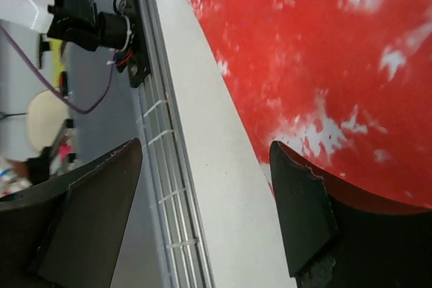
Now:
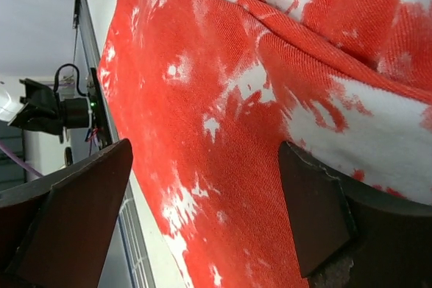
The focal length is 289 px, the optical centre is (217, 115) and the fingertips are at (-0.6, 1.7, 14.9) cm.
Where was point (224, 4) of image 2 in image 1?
out of view
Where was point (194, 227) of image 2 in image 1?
[329, 160]
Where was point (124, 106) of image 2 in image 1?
[234, 24]
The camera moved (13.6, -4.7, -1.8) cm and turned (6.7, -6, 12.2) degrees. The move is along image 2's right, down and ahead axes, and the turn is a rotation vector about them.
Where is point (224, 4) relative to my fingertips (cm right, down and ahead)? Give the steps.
Match in image 1: out of view, so can't triangulate
Depth ≈ 17.1 cm
Right of the camera = (x - centre x) · depth / focal length = (224 - 217) · 17.1 / 289 = 0.4 cm
Down from the camera = (y - centre y) · depth / focal length = (4 - 115) · 17.1 / 289 = -6.6 cm
Offset = (right, down, depth) - fingertips = (0.4, -6.6, 17.1) - (-0.6, 1.7, 14.9) = (1.0, -8.3, 2.2) cm
Between the fingers? no
